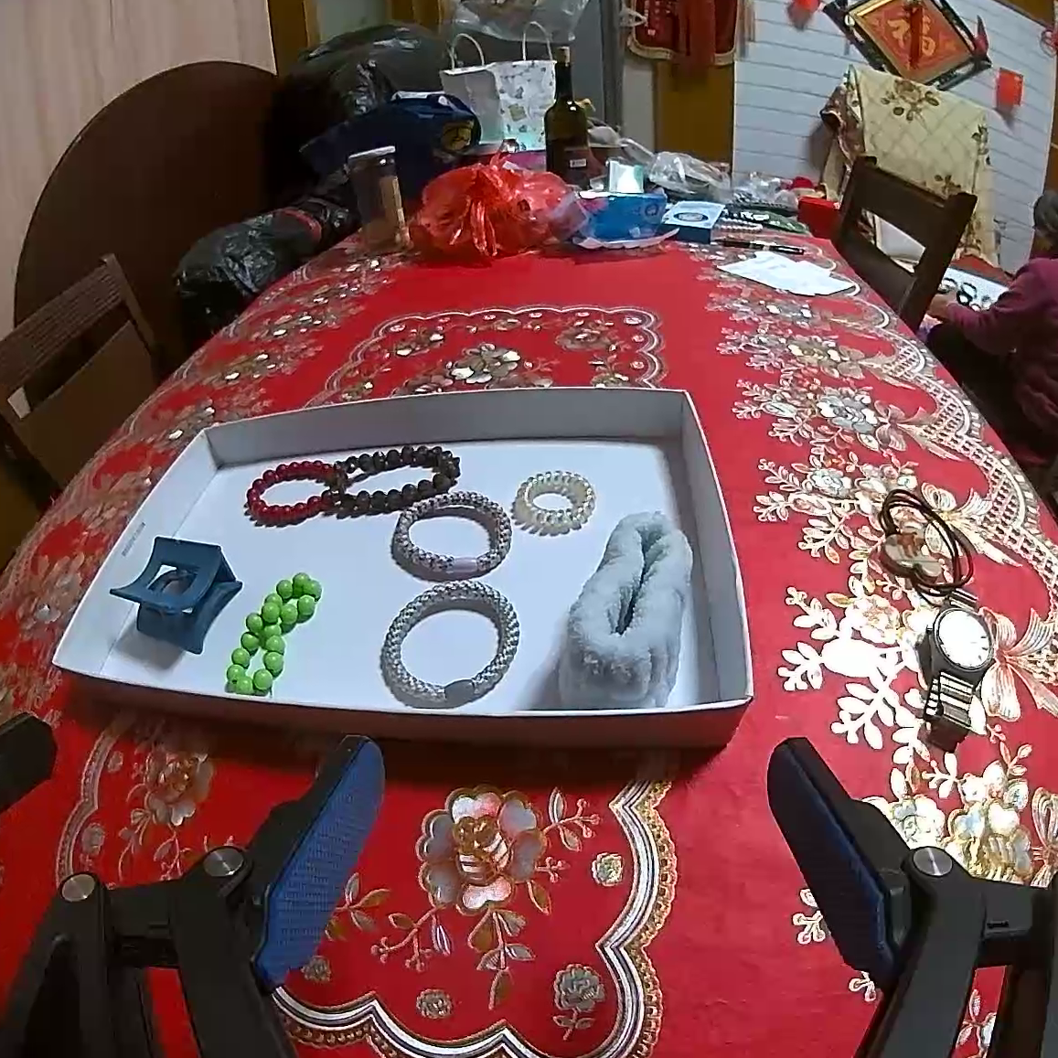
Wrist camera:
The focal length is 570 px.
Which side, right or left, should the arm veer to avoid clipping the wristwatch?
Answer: Left.
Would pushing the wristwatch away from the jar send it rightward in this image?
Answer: Yes.
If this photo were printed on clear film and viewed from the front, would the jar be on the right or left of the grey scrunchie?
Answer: Left.
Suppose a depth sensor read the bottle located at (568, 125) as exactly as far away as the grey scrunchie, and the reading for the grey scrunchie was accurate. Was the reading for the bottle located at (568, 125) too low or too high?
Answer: Too low.
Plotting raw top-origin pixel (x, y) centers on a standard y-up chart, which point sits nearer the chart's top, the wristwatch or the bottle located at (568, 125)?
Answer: The wristwatch.
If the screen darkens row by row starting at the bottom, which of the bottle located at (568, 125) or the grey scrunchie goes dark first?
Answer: The grey scrunchie.
